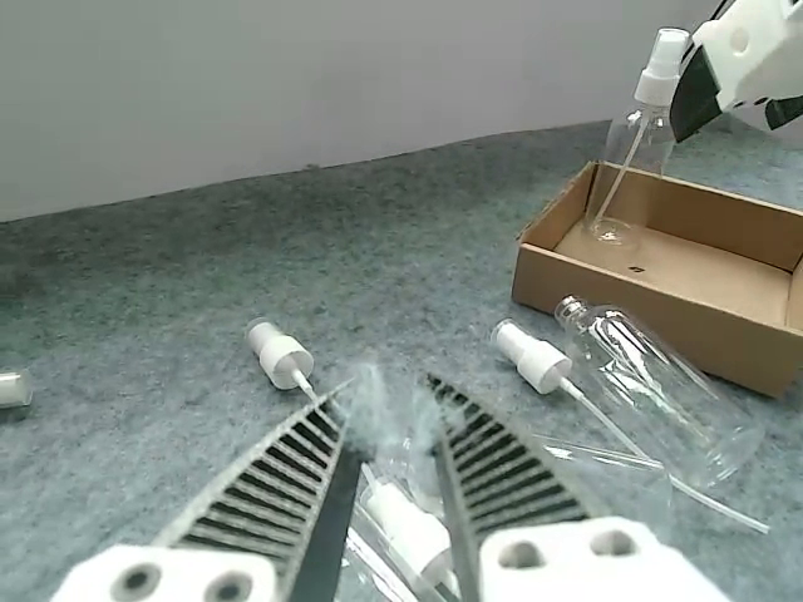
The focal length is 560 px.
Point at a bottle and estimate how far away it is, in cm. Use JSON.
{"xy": [640, 143], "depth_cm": 36.4}
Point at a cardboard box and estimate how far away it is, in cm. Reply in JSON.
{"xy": [712, 279], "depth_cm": 38.0}
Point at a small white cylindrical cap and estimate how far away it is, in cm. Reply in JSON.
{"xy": [659, 80], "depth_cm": 34.4}
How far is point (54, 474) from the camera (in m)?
0.241
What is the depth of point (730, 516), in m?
0.237
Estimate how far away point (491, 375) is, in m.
0.299
